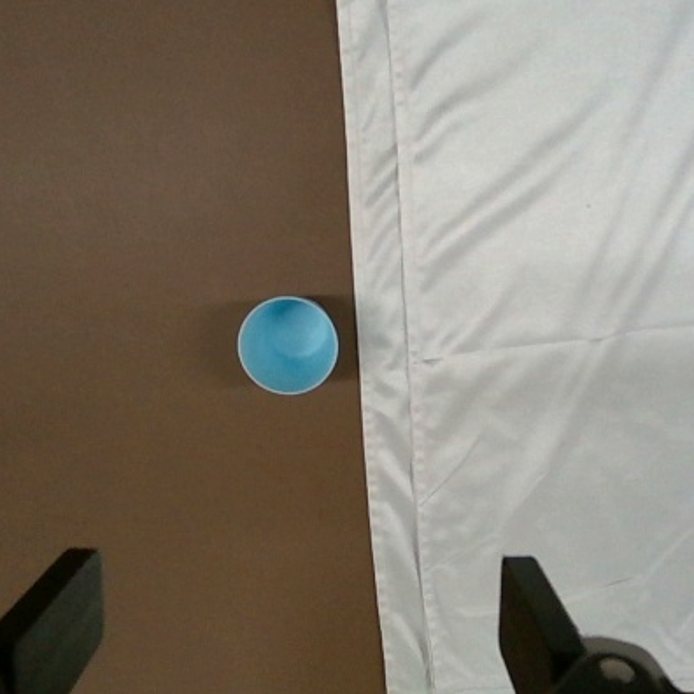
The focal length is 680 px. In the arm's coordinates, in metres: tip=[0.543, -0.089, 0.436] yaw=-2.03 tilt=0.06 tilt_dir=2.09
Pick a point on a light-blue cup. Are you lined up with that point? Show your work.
Light-blue cup: at (288, 339)
Spot straight below the gripper: (350, 332)
Offset right in the picture ≈ -0.055 m
Offset up in the picture ≈ -0.005 m
Picture right, in the arm's axes = (cos(yaw), sin(yaw)) = (cos(-2.03), sin(-2.03)) = (-0.443, -0.896)
Picture up, in the arm's axes = (-sin(yaw), cos(yaw)) = (0.896, -0.443)
Move = offset right × picture right + offset up × picture up = -0.055 × (-0.443, -0.896) + (-0.005) × (0.896, -0.443) = (0.020, 0.051) m
New position = tip + move = (0.543, -0.089) + (0.020, 0.051) = (0.563, -0.038) m
Length of the move = √(0.020² + 0.051²) = 0.055 m
Lined up (within 0.02 m)? 0.055 ≥ 0.02, so no
